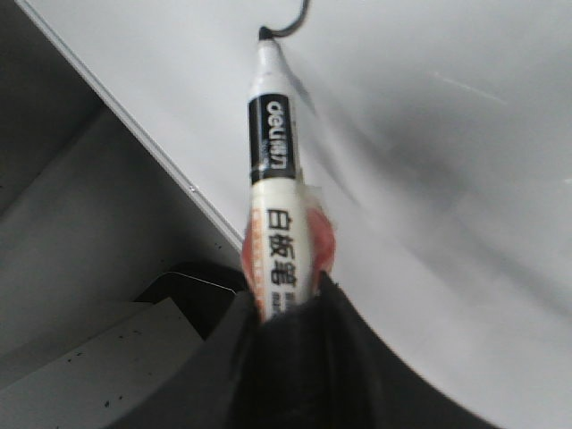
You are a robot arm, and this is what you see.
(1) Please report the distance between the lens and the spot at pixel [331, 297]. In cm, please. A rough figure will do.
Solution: 11 centimeters
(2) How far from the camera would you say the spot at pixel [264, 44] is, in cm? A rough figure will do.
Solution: 16 centimeters
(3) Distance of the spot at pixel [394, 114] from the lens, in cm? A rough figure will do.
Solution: 14 centimeters
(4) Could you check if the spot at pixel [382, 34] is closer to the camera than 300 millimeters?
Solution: yes
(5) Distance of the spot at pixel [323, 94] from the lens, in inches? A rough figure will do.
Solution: 6 inches
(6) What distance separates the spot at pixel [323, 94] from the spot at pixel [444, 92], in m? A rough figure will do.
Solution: 0.05 meters
